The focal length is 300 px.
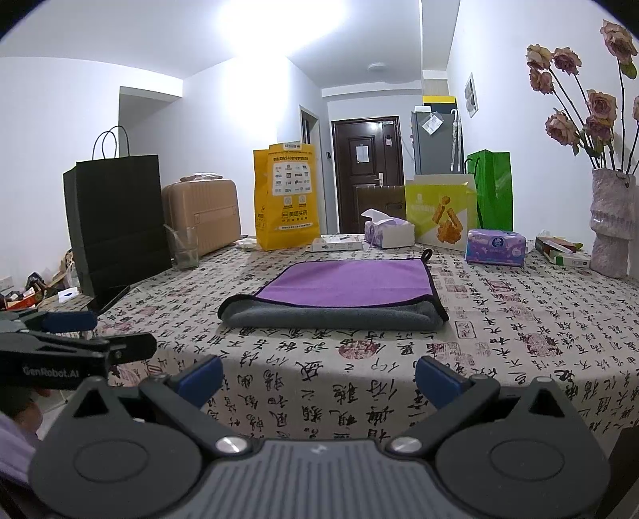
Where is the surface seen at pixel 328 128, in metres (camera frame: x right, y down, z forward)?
(0.119, -2.775, 4.645)

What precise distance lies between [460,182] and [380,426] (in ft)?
2.042

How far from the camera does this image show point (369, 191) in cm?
147.1

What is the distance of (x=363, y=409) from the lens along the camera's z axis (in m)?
0.259

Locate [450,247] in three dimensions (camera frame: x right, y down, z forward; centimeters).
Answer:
(33.2, -10.3, 70.8)

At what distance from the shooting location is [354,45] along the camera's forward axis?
2.667 meters

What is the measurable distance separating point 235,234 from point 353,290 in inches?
26.15

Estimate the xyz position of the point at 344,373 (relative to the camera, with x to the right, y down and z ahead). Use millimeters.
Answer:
(21, 79, 265)

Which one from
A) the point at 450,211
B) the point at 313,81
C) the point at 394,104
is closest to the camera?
the point at 450,211

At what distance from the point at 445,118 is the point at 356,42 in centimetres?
140.8

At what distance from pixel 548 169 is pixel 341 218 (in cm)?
433.4

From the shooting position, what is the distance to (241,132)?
9.499 feet

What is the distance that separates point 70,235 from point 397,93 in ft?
16.559

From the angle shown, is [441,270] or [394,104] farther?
[394,104]

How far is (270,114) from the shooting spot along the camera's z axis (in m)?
2.774

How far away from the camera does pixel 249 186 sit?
3092 millimetres

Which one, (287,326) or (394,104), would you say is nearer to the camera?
(287,326)

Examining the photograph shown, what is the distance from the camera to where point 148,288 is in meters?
0.579

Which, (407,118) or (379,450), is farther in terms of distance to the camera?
(407,118)

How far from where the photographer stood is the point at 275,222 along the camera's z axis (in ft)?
2.662

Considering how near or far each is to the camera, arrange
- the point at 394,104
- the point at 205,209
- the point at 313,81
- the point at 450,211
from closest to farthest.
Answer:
the point at 450,211 < the point at 205,209 < the point at 313,81 < the point at 394,104

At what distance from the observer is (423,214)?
757mm

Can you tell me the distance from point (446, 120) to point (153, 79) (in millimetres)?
3433
